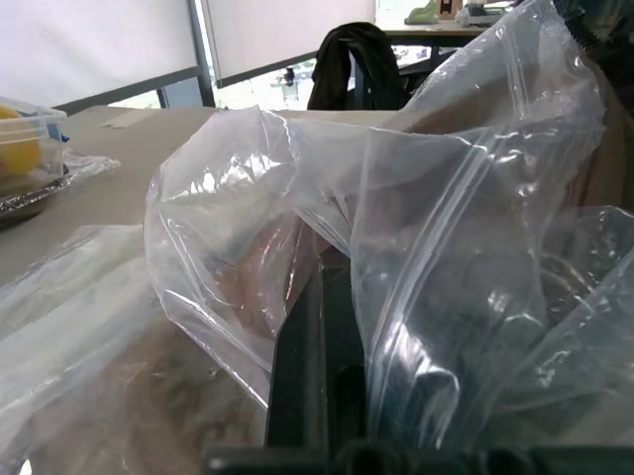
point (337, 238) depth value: 9.1 centimetres.
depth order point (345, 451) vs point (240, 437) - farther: Point (240, 437).
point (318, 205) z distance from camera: 9.9 centimetres.
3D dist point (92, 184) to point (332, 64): 81.0 centimetres.
